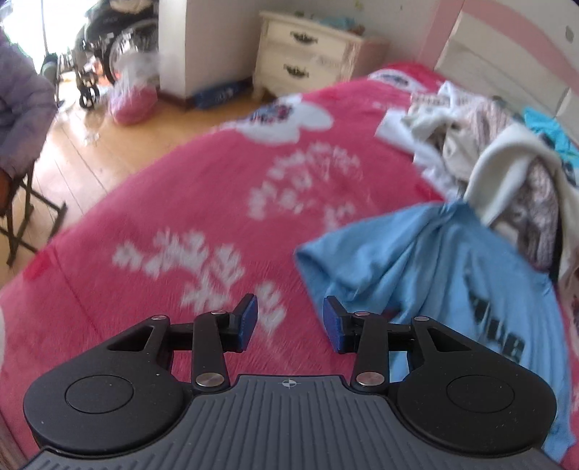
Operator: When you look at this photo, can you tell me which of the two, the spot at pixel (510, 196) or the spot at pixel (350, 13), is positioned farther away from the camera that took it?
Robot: the spot at pixel (350, 13)
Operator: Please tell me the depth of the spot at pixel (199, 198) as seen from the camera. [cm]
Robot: about 29.4 cm
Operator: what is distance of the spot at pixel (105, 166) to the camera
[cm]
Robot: about 94.8 cm
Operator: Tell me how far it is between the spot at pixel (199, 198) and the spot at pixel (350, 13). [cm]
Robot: about 148.1 cm
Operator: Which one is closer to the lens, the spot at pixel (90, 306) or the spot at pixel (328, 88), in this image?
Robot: the spot at pixel (90, 306)
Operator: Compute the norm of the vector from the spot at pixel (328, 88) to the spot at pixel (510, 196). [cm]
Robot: about 44.0 cm
